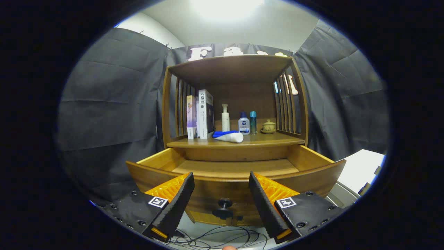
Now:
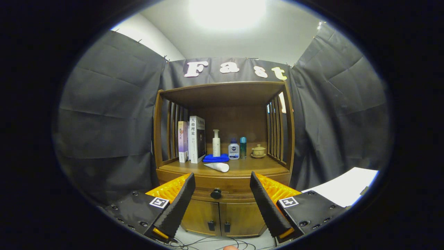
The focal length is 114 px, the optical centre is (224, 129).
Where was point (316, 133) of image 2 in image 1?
[322, 115]
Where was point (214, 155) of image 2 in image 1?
[224, 130]
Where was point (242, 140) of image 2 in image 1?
[252, 114]
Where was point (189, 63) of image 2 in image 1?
[192, 49]
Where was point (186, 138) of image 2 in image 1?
[194, 112]
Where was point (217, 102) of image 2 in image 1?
[225, 78]
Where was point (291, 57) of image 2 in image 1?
[293, 45]
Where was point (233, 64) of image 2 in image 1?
[237, 48]
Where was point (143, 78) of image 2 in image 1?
[146, 65]
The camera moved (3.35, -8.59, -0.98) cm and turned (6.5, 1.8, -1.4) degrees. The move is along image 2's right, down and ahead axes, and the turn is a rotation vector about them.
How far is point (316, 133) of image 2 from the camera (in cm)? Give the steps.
Same point in image 1: (322, 115)
Lens distortion: too large to triangulate
Depth by eye ≈ 83.6 cm
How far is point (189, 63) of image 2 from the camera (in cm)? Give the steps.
Same point in image 1: (192, 49)
Lens distortion: too large to triangulate
Depth by eye ≈ 119.2 cm
